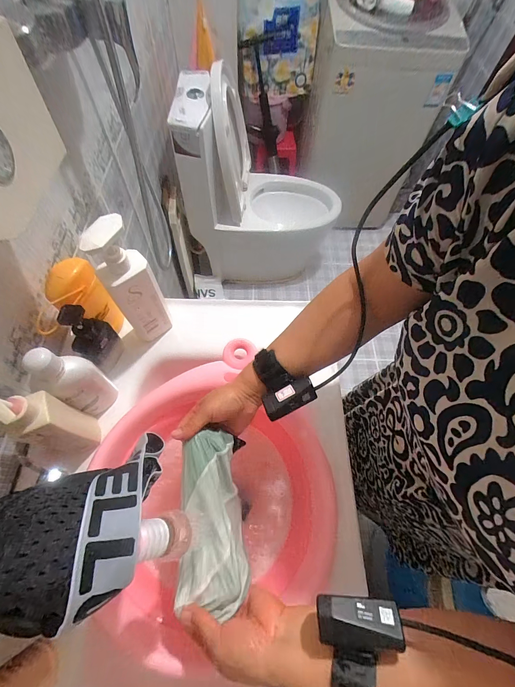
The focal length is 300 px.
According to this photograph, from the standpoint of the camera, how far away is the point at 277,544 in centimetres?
49.5

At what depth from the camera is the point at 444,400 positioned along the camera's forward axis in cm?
25.1

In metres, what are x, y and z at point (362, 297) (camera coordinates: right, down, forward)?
(0.132, -0.057, 0.369)

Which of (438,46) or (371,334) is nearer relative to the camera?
(371,334)

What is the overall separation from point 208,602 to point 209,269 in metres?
1.432

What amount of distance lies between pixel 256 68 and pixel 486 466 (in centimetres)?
174.8

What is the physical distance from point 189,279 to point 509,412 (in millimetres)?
1363

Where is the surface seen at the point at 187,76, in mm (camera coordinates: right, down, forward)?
(-237, -898, 997)

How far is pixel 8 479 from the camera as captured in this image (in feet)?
1.336

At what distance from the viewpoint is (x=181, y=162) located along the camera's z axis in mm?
1025

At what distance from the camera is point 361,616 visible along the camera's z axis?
252 mm

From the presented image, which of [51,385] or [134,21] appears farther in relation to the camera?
[134,21]

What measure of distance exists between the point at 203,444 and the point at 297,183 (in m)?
1.354

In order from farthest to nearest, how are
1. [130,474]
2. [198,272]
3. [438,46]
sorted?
[198,272] → [438,46] → [130,474]

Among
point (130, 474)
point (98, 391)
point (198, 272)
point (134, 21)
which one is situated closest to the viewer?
point (130, 474)

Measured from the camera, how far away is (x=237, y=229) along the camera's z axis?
1263mm

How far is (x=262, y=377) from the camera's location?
40.0 centimetres

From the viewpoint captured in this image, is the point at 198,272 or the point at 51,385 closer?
the point at 51,385

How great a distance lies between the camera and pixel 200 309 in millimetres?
625

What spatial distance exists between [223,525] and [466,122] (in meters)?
0.453

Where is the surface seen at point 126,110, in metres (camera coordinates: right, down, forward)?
(-0.242, -0.431, 0.548)

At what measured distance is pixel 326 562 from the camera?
0.433 meters

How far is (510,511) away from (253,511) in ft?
1.312
